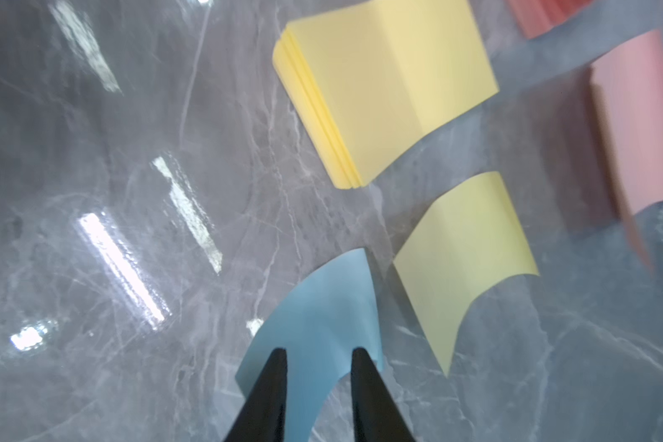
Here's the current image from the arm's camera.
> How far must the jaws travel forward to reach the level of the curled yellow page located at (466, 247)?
The curled yellow page located at (466, 247): 4.5 centimetres.
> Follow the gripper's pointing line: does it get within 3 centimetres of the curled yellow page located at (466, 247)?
nope
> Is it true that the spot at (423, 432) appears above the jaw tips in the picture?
Nope.
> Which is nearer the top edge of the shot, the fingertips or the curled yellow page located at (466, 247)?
The curled yellow page located at (466, 247) is nearer the top of the shot than the fingertips.
